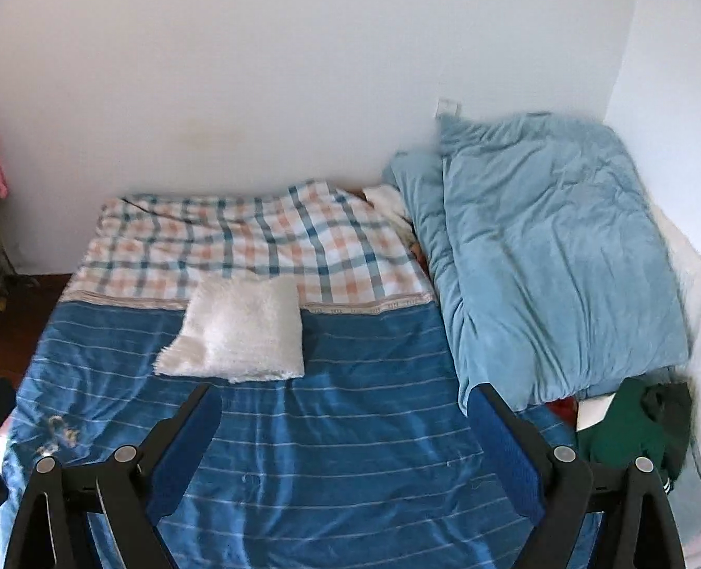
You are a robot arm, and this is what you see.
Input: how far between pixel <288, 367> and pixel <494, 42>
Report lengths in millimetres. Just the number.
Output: 1238
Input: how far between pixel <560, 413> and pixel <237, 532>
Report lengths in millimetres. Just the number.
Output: 820
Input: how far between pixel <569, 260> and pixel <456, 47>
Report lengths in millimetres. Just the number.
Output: 792
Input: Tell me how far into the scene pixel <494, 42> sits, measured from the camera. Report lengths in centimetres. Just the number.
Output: 82.0
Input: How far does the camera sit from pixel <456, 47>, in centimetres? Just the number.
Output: 84.8
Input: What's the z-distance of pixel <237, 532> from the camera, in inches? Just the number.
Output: 17.5
